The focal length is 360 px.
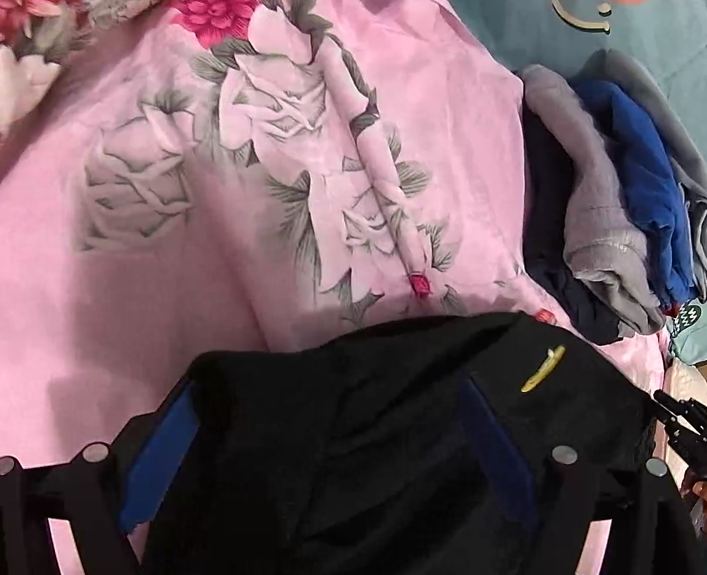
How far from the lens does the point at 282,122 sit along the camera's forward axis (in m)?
0.171

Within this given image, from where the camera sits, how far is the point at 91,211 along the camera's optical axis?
114mm

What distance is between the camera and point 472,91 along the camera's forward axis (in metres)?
0.257

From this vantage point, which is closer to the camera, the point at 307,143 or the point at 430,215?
the point at 307,143

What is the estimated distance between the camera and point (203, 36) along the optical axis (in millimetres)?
152

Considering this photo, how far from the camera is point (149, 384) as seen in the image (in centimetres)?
11.8

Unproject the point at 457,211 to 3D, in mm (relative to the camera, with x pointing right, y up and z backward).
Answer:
(67, 48, -223)

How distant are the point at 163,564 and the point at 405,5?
0.376 meters

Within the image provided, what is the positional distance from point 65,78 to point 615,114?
1.268 ft

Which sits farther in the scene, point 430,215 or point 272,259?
point 430,215

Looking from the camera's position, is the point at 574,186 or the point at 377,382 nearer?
the point at 377,382

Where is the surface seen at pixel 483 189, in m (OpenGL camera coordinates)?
(0.094, 0.070, -0.242)

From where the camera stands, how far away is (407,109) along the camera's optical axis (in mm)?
216

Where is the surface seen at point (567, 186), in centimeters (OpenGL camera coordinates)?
(18.0, 8.3, -25.7)

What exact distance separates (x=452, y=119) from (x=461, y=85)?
0.144ft

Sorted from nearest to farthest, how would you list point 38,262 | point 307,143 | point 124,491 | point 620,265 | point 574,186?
point 124,491 < point 38,262 < point 307,143 < point 620,265 < point 574,186

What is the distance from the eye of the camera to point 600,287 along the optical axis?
255 mm

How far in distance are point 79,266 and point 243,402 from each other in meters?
0.084

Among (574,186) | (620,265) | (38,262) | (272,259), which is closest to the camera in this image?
(38,262)

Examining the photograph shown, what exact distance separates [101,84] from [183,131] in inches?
2.33

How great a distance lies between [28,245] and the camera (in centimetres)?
9.7

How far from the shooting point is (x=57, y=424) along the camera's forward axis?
9.2 cm

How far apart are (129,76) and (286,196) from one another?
0.344 ft
